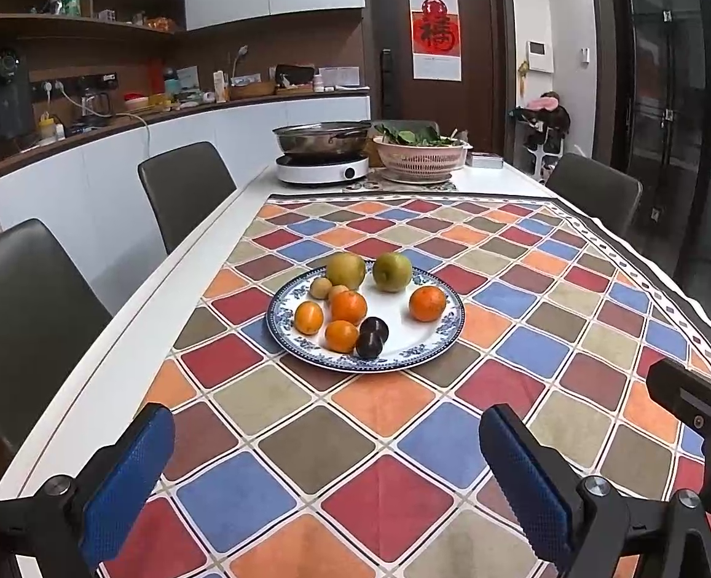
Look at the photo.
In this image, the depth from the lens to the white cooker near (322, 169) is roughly 899 mm.
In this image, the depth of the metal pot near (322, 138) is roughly 880 mm.
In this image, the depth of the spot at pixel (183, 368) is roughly 355 mm.
